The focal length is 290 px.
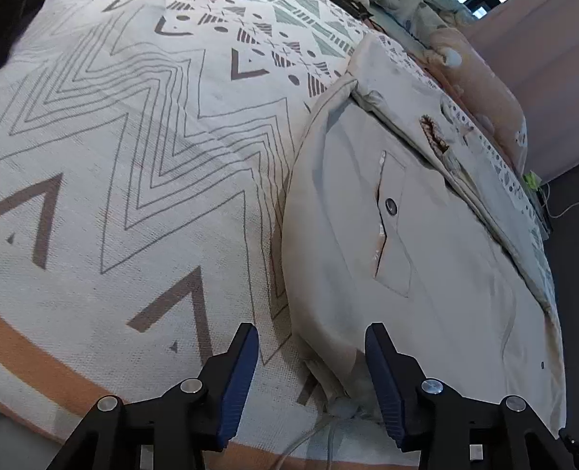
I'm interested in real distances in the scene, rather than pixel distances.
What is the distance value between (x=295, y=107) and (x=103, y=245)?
18.3cm

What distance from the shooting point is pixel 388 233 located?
19.7 cm

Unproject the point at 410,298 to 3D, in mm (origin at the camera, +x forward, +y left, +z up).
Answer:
(172, -77, -40)

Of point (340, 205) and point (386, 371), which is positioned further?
point (340, 205)

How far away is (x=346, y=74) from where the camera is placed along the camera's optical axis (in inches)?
11.90

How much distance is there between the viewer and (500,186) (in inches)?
24.16

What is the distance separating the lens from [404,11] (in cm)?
111.4

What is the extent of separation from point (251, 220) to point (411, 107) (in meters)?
0.383

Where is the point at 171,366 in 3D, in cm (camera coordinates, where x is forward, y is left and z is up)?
(9.7, 4.6, -4.9)

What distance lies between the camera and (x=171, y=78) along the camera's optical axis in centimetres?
16.0

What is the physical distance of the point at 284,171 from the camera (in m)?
0.183

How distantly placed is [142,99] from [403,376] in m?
0.182

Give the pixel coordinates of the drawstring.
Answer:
(307,461)

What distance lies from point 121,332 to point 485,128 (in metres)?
1.249

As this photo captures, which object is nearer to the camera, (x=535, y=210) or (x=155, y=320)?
(x=155, y=320)

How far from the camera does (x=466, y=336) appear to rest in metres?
0.198

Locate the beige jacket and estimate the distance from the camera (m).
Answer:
(426, 256), 0.214 m

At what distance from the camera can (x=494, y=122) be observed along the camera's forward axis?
89.0 centimetres

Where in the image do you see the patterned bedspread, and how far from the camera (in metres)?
(116, 137), 0.124 metres

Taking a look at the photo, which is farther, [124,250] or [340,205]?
[340,205]
